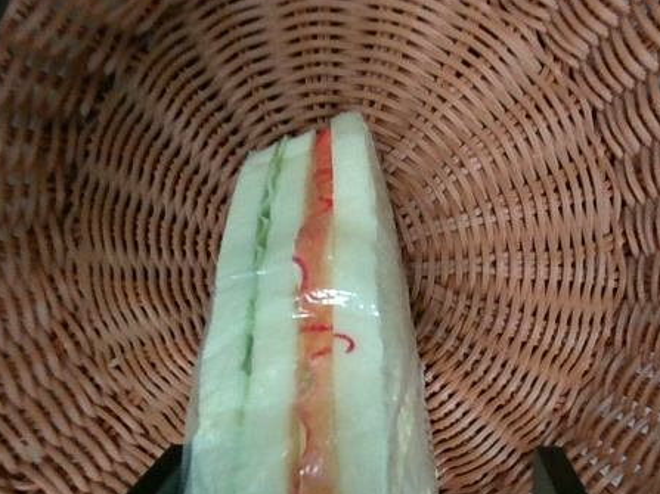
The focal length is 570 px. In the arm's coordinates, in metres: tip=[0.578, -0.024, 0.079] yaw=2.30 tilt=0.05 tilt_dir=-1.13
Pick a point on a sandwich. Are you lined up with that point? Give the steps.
Sandwich: pixel (315, 398)
Going straight down, the gripper lands at: (372, 454)
Error right in the image ≈ -0.011 m
Error up in the image ≈ 0.026 m
Image right, in the arm's axes = (cos(yaw), sin(yaw)) = (cos(2.30), sin(2.30)) = (-0.666, 0.746)
Image up, in the arm's axes = (-sin(yaw), cos(yaw)) = (-0.746, -0.666)
Move = error right × image right + error up × image up = -0.011 × (-0.666, 0.746) + 0.026 × (-0.746, -0.666) = (-0.012, -0.026) m
Goal = tip + move = (0.578, -0.024) + (-0.012, -0.026) = (0.566, -0.050) m
Distance to move = √((-0.012)² + (-0.026)²) = 0.029 m
Lined up (within 0.02 m)? 0.029 ≥ 0.02, so no
